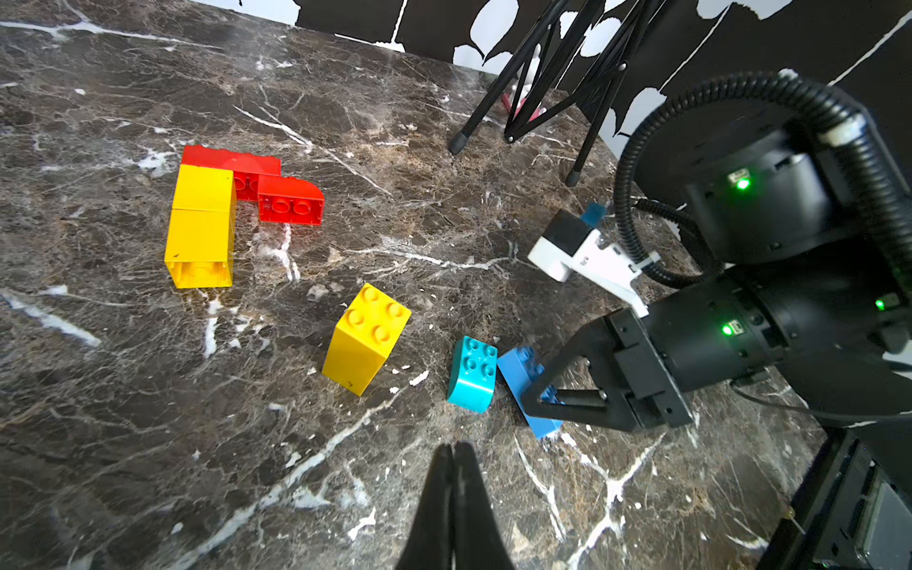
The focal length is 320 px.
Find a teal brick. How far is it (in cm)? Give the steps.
Location: (472, 368)
Edges: (451, 371), (495, 378)
Size in the image = sqrt((495 - 451)^2 + (378 - 371)^2) = 45 px
Actual size ≈ 3.5 cm
Depth = focal length * actual size / size in the image = 320 * 3.5 / 45 = 24.9 cm
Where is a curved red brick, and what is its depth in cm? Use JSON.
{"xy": [290, 199], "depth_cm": 25.9}
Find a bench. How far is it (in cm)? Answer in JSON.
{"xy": [147, 419], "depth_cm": 17.7}
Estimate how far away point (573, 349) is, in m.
0.22
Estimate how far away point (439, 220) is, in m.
0.35
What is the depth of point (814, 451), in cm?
42.0
